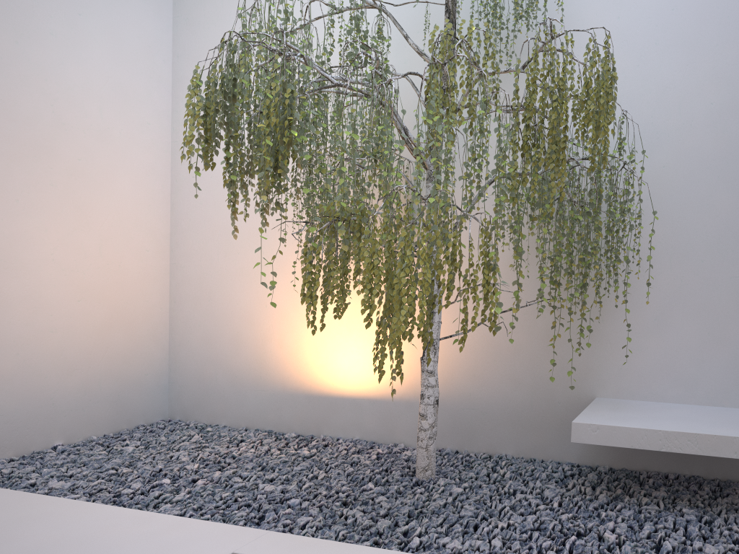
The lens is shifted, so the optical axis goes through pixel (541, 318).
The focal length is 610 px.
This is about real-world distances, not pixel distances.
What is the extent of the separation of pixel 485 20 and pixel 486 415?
2441mm

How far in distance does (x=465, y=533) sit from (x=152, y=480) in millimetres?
1805

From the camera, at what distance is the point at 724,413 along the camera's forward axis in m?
3.27

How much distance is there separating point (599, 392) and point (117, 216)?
340 centimetres

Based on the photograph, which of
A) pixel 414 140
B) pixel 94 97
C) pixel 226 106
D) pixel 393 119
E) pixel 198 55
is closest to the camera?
pixel 414 140

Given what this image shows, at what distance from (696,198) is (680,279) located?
462 mm

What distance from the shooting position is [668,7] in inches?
135

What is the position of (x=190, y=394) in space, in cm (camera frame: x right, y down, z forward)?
(-255, 56, 444)

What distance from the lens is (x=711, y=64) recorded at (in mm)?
3383

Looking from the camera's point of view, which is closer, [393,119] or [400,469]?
[393,119]

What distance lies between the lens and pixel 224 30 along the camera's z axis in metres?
4.23

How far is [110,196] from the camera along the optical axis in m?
3.97

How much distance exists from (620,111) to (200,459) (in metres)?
3.15

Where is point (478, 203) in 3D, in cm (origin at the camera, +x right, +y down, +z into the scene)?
(-40, -71, 379)

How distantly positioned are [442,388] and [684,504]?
168 centimetres

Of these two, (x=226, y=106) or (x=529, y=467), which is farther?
(x=529, y=467)

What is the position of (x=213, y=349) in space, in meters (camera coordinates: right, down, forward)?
(-2.35, 0.23, 4.37)

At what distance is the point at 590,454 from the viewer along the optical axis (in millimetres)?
3665

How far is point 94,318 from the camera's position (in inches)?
154

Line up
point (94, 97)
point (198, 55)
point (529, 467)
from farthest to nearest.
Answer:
point (198, 55) → point (94, 97) → point (529, 467)

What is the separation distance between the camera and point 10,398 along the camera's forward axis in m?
3.47

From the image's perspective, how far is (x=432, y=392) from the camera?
3.30 meters

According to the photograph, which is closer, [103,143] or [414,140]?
[414,140]
